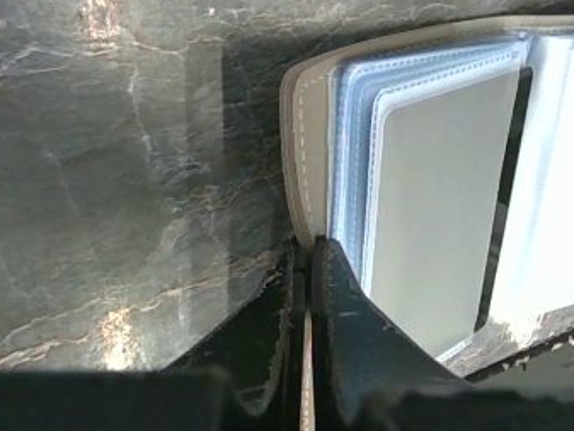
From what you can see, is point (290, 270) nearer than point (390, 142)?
Yes

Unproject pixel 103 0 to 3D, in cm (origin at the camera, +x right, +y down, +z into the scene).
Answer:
(-3.2, -3.8, 11.7)

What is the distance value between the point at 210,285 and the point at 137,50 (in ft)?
0.20

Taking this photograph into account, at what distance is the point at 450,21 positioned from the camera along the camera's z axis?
0.16 metres

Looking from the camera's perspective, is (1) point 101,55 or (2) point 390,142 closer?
(1) point 101,55

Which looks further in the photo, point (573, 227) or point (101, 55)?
point (573, 227)

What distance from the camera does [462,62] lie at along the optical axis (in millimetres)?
149

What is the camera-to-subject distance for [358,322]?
9.7 cm

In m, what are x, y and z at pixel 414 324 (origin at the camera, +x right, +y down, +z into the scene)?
(0.036, 0.030, 0.186)

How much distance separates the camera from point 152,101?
131 millimetres

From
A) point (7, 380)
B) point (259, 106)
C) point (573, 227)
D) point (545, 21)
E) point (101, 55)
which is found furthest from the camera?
point (573, 227)

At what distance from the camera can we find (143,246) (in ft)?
0.48

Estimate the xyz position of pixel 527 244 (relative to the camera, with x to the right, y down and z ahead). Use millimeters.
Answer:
(71, 9, 196)

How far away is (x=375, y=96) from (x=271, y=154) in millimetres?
28

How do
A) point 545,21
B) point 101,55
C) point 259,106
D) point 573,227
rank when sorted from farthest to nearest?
1. point 573,227
2. point 545,21
3. point 259,106
4. point 101,55

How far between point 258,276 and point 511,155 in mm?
74

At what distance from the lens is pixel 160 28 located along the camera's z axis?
125 mm

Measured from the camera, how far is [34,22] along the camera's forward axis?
0.371 ft

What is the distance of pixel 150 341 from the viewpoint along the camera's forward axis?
0.16 metres

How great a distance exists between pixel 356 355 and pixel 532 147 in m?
0.11

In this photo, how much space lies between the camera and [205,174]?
14.5cm

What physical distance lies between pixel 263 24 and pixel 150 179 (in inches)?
1.55

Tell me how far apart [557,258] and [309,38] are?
0.11 metres
